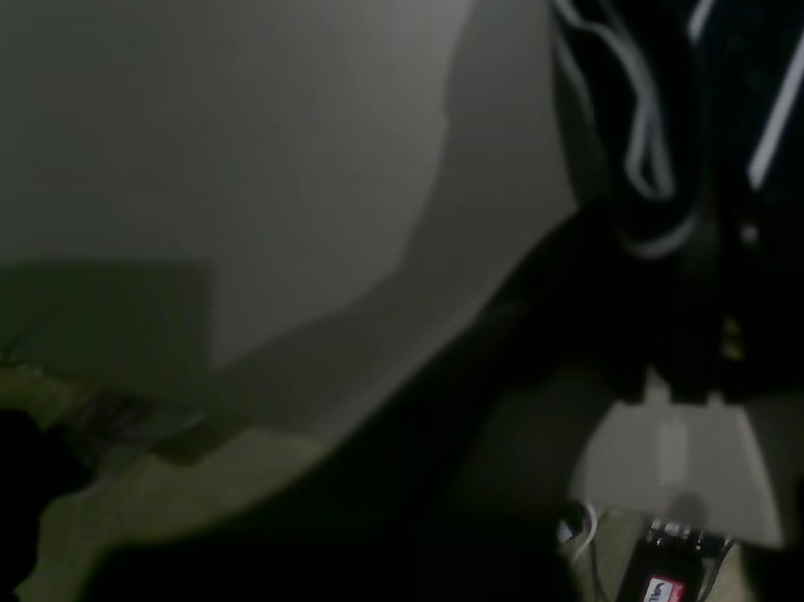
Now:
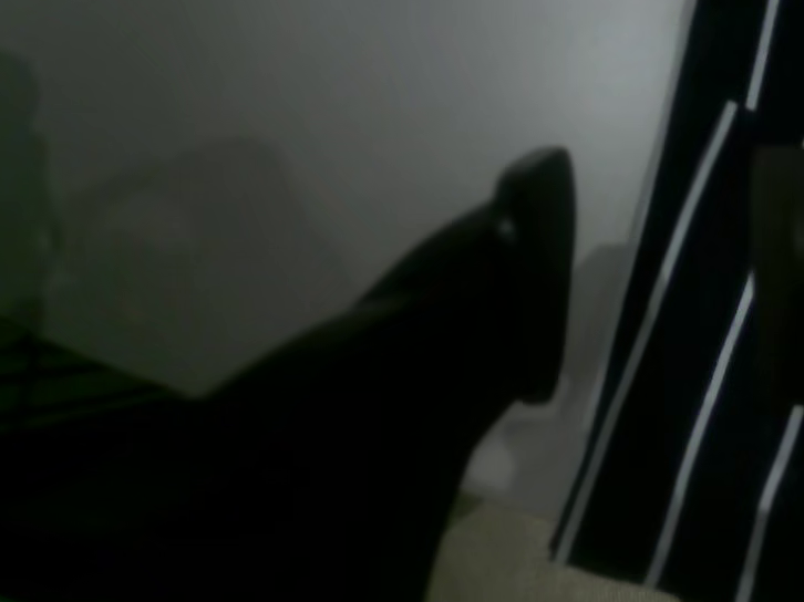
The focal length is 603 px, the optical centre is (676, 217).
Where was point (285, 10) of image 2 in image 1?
out of view
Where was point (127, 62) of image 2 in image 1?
out of view
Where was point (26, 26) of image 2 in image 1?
out of view
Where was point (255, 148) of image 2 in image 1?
out of view
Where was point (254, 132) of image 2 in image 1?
out of view
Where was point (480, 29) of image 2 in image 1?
out of view
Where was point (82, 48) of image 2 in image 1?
out of view
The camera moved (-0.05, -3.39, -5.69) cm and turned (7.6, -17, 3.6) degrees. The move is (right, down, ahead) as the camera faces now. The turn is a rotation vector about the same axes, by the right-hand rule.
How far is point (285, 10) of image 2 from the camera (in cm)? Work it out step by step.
In image 1: out of view, so can't triangulate
Estimated depth ≈ 19.7 cm
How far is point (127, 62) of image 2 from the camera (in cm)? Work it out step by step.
In image 1: out of view, so can't triangulate
Estimated depth ≈ 19.7 cm
